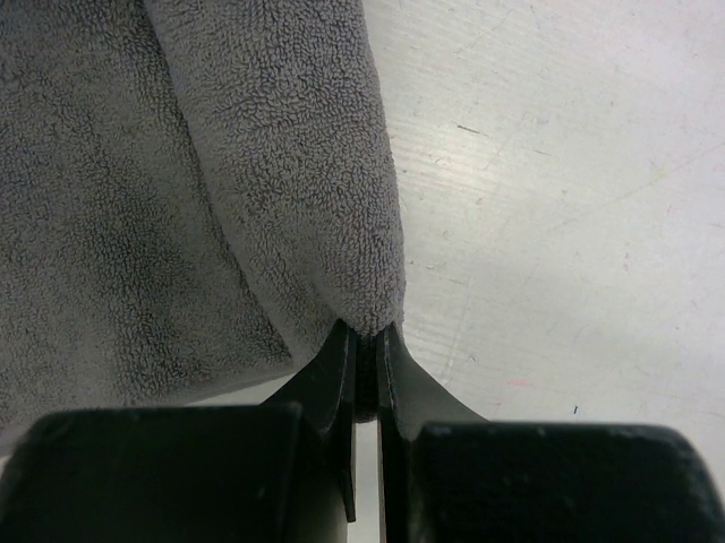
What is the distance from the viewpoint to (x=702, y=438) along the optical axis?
0.783 feet

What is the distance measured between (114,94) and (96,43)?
15 millimetres

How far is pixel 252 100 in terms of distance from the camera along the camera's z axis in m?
0.132

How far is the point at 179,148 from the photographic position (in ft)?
0.481

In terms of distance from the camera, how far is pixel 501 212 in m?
0.195

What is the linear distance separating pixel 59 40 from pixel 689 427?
32.3 centimetres

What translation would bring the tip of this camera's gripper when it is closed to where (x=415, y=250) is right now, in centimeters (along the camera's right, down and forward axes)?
(2.0, -3.0, 4.1)

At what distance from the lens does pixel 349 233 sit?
13.3 centimetres

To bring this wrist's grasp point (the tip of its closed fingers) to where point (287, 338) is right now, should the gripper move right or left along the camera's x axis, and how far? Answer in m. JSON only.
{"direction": "left", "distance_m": 0.028}

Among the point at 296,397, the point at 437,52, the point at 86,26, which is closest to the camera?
the point at 296,397

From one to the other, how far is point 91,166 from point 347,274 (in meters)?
0.093

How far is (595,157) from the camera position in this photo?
0.650 feet

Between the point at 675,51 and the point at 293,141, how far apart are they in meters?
0.181

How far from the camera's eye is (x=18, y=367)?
149 mm

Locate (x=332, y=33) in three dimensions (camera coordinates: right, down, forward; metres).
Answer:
(-0.011, -0.071, 0.128)

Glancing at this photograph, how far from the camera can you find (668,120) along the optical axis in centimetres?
20.2

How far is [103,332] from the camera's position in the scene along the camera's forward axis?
0.495 feet

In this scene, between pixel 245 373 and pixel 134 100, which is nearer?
pixel 134 100

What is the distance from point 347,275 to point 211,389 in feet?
0.242

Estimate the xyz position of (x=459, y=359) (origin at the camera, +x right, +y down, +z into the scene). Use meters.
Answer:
(0.040, 0.037, 0.204)

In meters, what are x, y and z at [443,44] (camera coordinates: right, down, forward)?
(0.029, -0.094, 0.177)

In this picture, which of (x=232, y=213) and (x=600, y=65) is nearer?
(x=232, y=213)

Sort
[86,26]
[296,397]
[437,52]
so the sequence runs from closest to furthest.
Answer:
[296,397], [86,26], [437,52]

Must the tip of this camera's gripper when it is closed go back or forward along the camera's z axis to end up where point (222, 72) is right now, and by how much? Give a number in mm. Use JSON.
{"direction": "back", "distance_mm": 18}

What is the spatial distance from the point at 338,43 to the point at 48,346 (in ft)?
0.451

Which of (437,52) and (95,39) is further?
(437,52)

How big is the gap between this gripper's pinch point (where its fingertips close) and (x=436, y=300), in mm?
56
